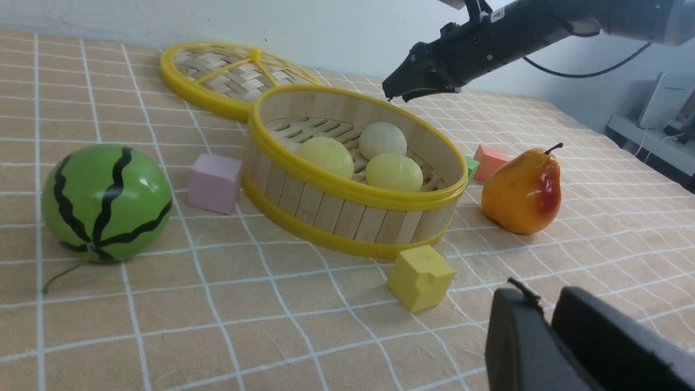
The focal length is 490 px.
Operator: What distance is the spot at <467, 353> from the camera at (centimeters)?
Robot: approximately 36.2 cm
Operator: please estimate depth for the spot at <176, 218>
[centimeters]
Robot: approximately 39.1 cm
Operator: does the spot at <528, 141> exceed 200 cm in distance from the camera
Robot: nope
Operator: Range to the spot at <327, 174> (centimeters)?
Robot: approximately 38.8 cm
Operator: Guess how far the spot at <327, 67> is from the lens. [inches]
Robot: approximately 33.0 in
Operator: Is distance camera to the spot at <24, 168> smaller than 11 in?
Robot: nope
